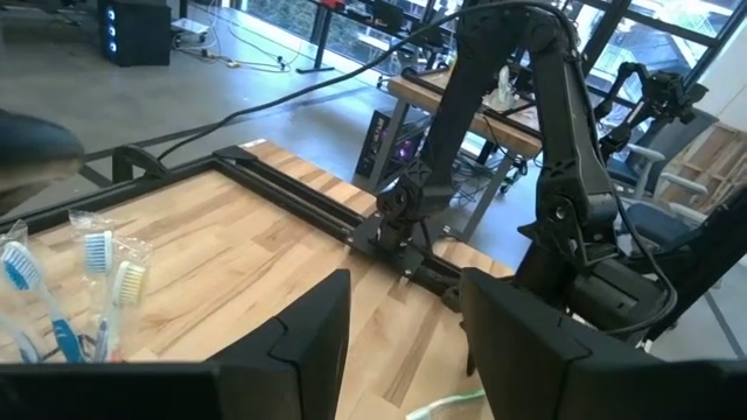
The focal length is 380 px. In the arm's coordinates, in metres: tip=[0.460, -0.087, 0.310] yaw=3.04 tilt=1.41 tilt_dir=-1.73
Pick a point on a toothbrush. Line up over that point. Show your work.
Toothbrush: at (21, 267)
Where the gripper would land: below the image
Offset right in the image ≈ -0.189 m
Offset up in the image ≈ 0.093 m
Image right, in the arm's axes = (cos(yaw), sin(yaw)) = (cos(3.04), sin(3.04)) = (-0.995, 0.101)
Image up, in the arm's axes = (-sin(yaw), cos(yaw)) = (-0.101, -0.995)
Move = offset right · image right + offset up · image up = -0.189 · (-0.995, 0.101) + 0.093 · (-0.101, -0.995) = (0.179, -0.112) m
Target = tip + move = (0.460, -0.087) + (0.179, -0.112) = (0.639, -0.199) m
Length of the move = √(0.179² + (-0.112)²) = 0.211 m
Lined up to begin with (within 0.02 m)? 0.211 ≥ 0.02, so no
